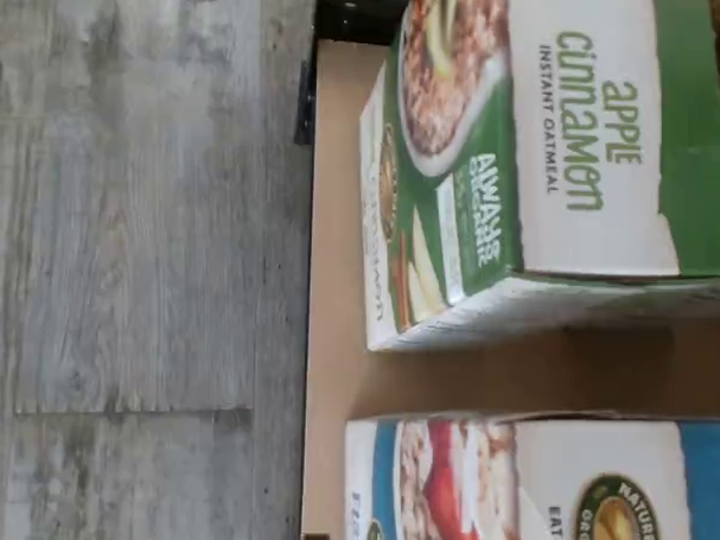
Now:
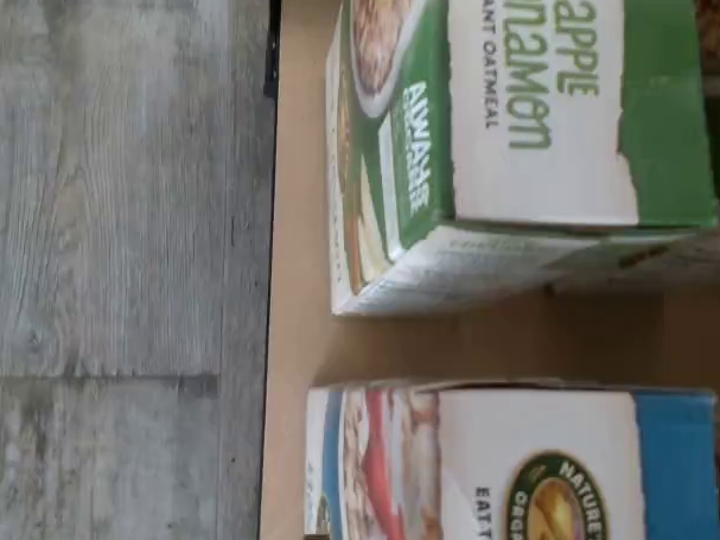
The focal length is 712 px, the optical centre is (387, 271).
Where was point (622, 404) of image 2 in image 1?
[669, 432]
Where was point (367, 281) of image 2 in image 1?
[416, 322]
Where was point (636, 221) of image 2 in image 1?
[676, 272]
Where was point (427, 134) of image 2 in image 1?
[497, 198]
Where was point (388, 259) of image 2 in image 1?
[447, 303]
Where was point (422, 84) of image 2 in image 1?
[492, 156]
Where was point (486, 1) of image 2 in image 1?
[545, 84]
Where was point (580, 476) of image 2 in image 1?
[636, 495]
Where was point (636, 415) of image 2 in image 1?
[681, 442]
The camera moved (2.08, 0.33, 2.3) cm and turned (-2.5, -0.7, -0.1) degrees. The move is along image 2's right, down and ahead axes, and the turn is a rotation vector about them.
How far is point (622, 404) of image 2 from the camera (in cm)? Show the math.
Match in image 1: (669, 432)
Lens distortion: small
Corrected for the turn = (669, 432) rotated by (2.5, 0.7, 0.1) degrees = (676, 401)
Disparity in x = 676 - 622 = 54 px
Pixels from centre = 676 - 387 = 289 px
Depth = (focal length × move right - pixels from centre × move ahead) / disparity = (712 × 2.08 - 289 × 2.3) / 54 = (1480.96 - 664.7) / 54 = 816.26 / 54 = 15.1 cm
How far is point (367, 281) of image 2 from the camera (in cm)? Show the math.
Match in image 1: (416, 322)
Lens distortion: small
Corrected for the turn = (416, 322) rotated by (2.5, 0.7, 0.1) degrees = (425, 291)
Disparity in x = 425 - 367 = 58 px
Pixels from centre = 425 - 387 = 38 px
Depth = (focal length × move right - pixels from centre × move ahead) / disparity = (712 × 2.08 - 38 × 2.3) / 58 = (1480.96 - 87.4) / 58 = 1393.56 / 58 = 24.0 cm
